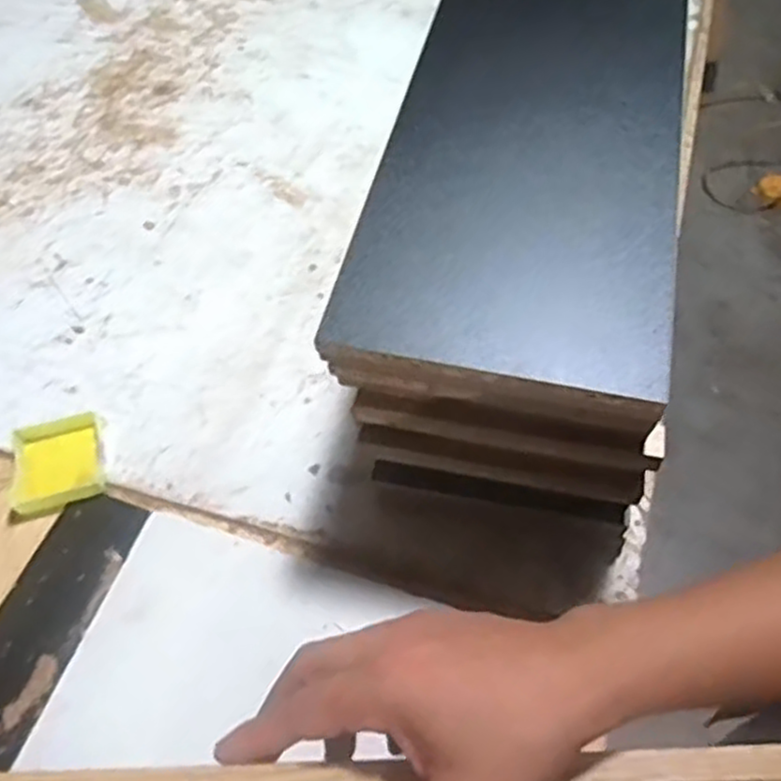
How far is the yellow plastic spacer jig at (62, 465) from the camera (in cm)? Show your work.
Edges: (56, 420), (56, 511)
Physical size ≈ 7.2 cm
Apparent size = 511 − 420 = 91 px
Focal length ≈ 730 px
Depth = focal length × physical size ÷ apparent size = 730 × 7.2 ÷ 91 = 57.8 cm
